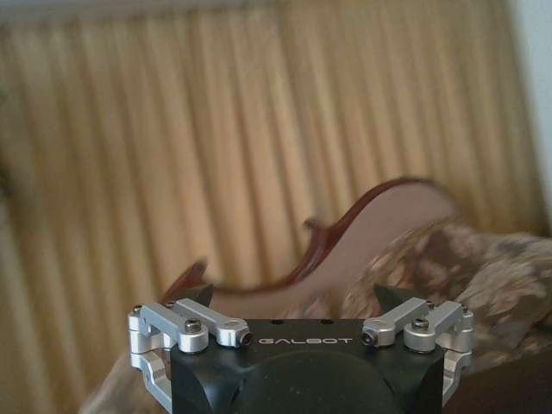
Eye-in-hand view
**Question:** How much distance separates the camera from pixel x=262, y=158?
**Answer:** 2.1 meters.

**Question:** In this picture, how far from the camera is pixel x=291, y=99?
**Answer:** 2.2 meters.

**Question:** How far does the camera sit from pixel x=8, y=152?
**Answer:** 1.9 meters.

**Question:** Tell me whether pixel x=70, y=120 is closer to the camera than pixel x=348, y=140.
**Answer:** Yes.

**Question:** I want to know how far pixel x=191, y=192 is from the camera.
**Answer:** 2.0 meters.

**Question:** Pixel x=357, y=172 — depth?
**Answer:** 2.3 meters.

